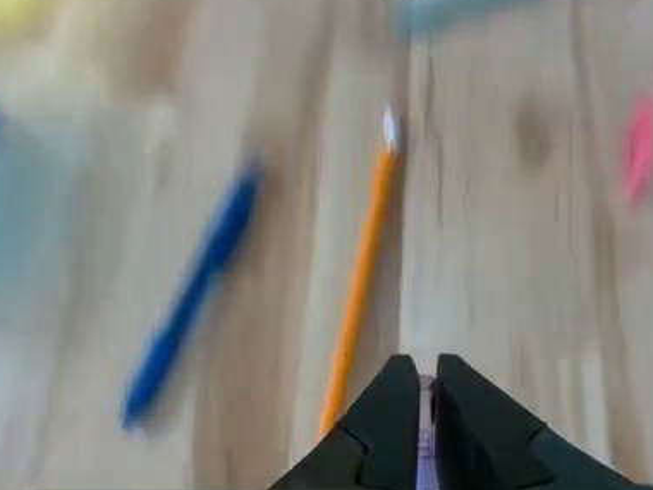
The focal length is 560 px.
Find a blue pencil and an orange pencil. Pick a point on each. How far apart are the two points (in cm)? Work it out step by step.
Blue pencil: at (231, 224), depth ≈ 27.4 cm
Orange pencil: at (387, 157), depth ≈ 28.1 cm
Gap across the image ≈ 8.4 cm
Depth gap = 28.1 - 27.4 = 0.7 cm
Straight-line distance = √(gap across the image² + depth gap²) = √(8.4² + 0.7²) = 8.4 cm
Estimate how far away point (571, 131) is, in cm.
28.6
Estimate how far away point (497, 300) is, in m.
0.26
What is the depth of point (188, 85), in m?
0.31
